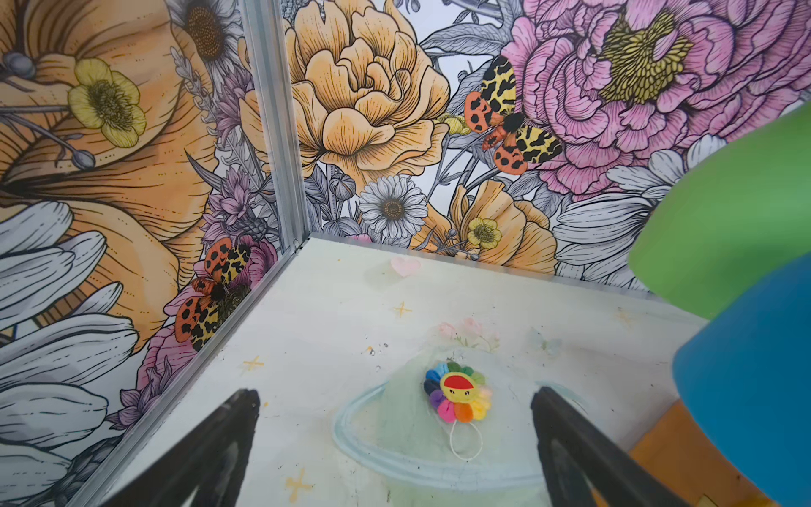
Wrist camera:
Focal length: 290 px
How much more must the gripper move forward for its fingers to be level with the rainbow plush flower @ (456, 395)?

13.6 centimetres

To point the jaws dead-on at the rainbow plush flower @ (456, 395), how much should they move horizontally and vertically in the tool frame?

Right by 6.6 centimetres, down by 17.5 centimetres

